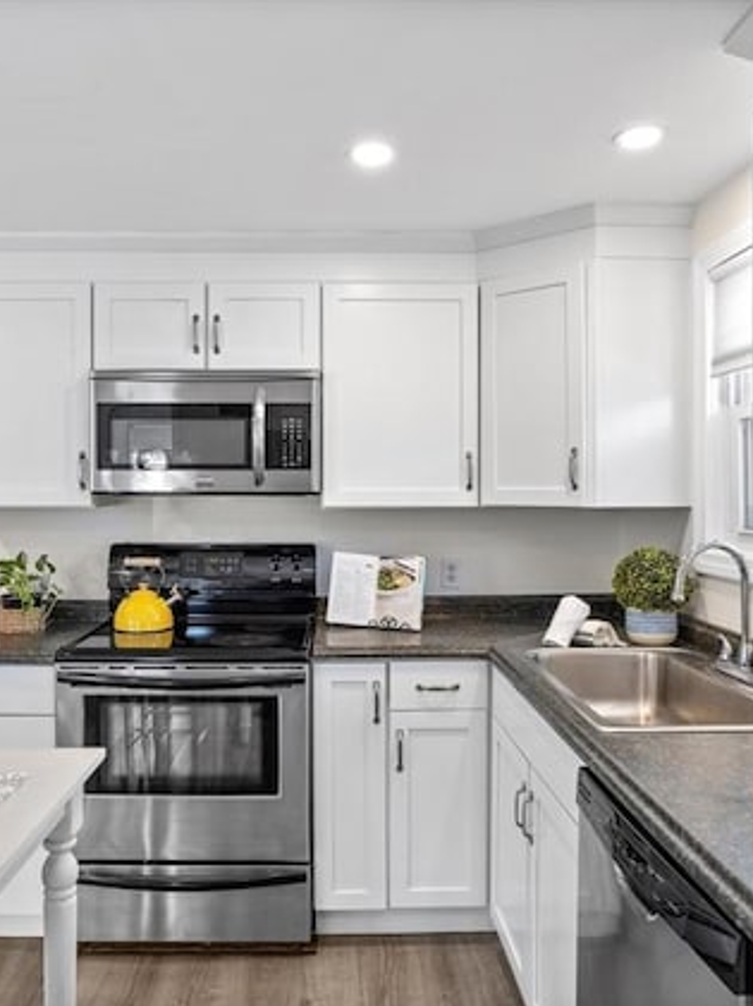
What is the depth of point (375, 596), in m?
2.965
